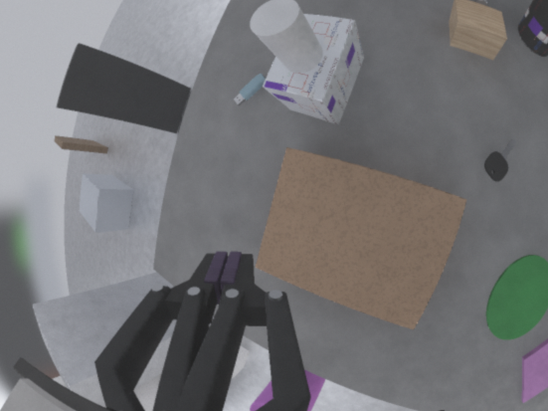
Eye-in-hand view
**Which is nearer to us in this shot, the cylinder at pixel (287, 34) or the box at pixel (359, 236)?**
The cylinder is closer to the camera.

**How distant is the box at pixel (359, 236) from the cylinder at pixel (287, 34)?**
It comes to 0.163 m.

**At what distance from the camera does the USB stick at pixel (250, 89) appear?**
0.262 m from the camera.

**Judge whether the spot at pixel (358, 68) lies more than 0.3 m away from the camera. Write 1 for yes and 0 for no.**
0

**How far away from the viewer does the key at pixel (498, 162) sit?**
Looks like 0.153 m.

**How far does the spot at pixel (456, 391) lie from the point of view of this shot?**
Maybe 0.164 m.

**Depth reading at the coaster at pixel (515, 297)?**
It's roughly 0.140 m from the lens.

